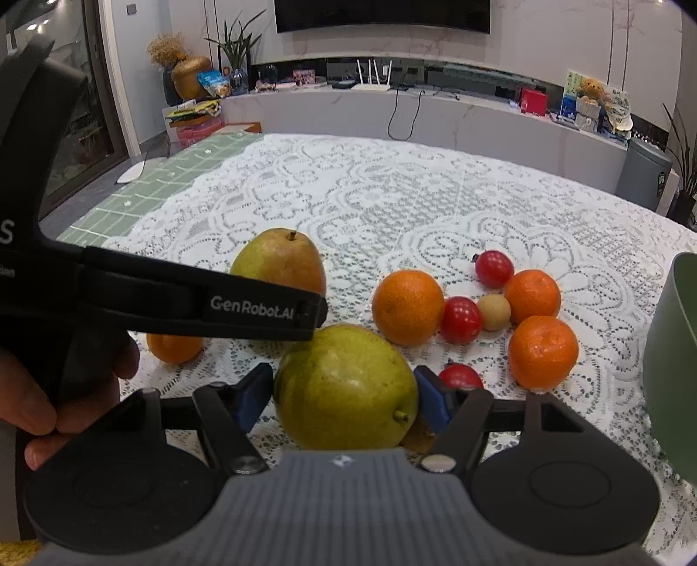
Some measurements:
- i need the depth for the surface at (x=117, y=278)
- Roughly 3in
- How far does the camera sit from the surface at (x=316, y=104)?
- Roughly 63in
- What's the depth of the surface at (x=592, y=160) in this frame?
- Roughly 47in
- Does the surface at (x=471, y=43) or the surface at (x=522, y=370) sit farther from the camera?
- The surface at (x=471, y=43)
